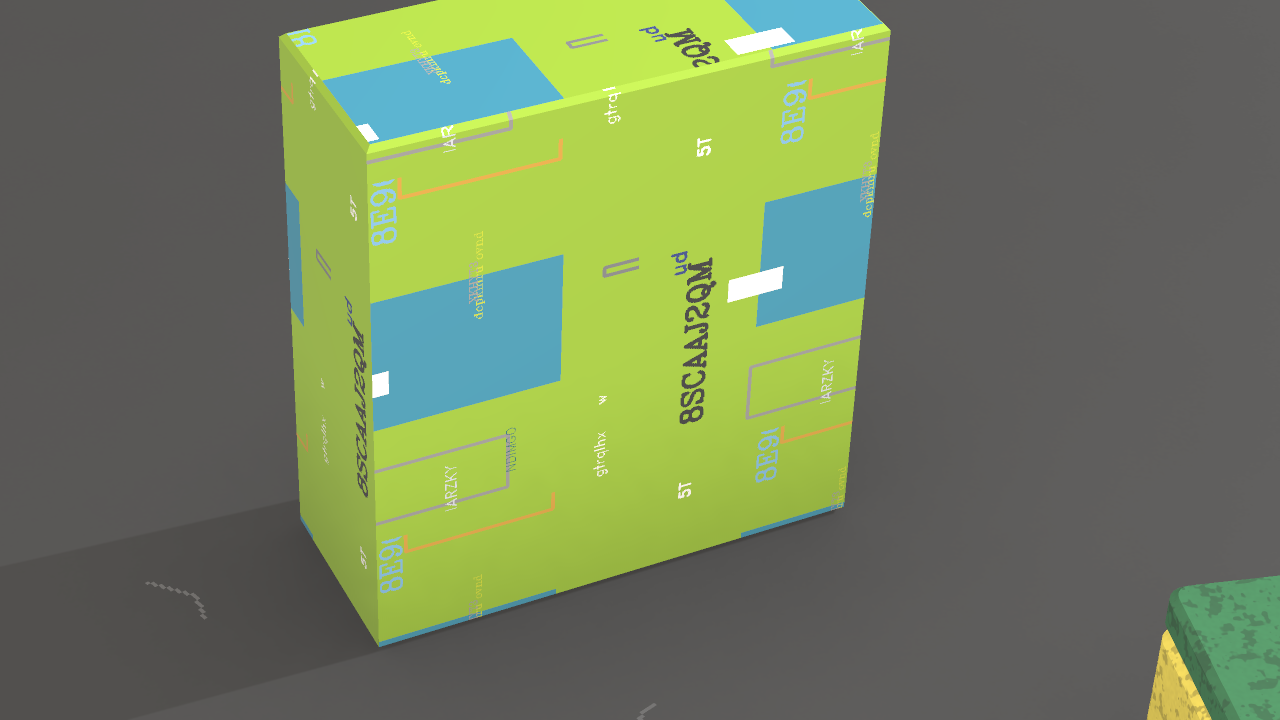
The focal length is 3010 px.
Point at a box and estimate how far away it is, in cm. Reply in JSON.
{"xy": [571, 286], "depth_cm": 40.6}
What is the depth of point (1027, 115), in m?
0.547
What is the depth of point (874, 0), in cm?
57.8
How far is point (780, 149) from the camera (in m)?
0.409
